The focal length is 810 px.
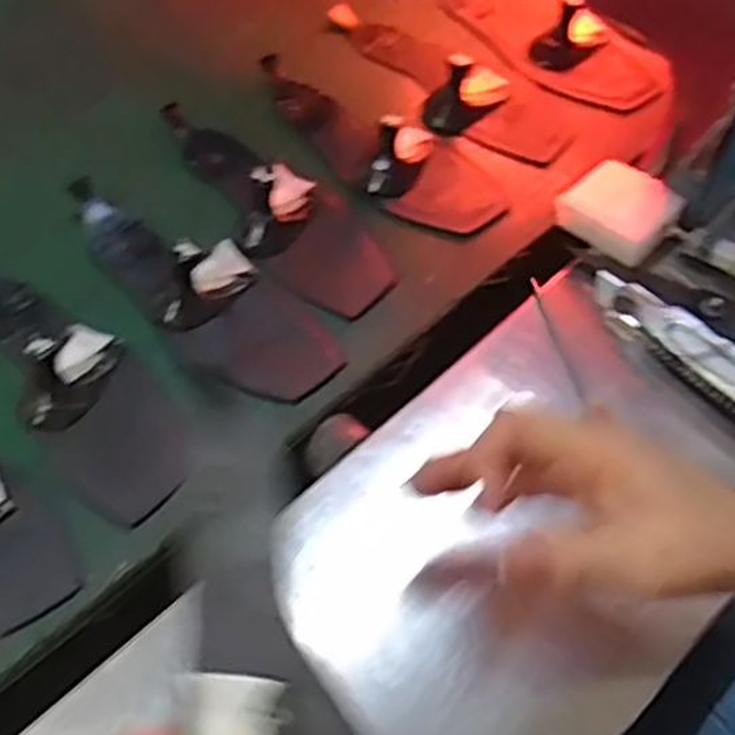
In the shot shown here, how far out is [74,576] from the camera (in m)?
0.44

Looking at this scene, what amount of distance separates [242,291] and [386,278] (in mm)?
97

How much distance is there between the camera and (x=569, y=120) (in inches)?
24.81

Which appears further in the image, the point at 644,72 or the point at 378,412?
the point at 644,72

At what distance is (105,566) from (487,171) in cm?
38.2

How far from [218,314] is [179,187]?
0.13 m

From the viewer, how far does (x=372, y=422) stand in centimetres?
50.6

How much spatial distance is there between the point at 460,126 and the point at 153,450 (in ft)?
1.14

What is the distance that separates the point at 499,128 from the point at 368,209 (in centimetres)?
12.9

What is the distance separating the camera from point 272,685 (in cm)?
26.6

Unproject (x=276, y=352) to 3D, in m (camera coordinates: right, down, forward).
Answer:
(-0.057, -0.009, 0.510)

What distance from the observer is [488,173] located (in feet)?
1.99

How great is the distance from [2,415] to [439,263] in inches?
11.60

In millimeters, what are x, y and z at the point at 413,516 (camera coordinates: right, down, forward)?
(25, 80, 432)

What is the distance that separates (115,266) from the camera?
55.8 cm

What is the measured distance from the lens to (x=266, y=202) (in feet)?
1.82

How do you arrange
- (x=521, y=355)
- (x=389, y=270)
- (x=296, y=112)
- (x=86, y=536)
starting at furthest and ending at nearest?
(x=296, y=112)
(x=389, y=270)
(x=521, y=355)
(x=86, y=536)

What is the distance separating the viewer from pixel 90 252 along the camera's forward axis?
0.56 metres

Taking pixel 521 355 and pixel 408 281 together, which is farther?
pixel 408 281

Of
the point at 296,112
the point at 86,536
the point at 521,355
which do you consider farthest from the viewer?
the point at 296,112

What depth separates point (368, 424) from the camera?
1.655 feet

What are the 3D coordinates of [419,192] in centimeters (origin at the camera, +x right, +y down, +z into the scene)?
(3.8, -12.7, 58.9)

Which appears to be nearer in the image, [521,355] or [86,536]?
[86,536]
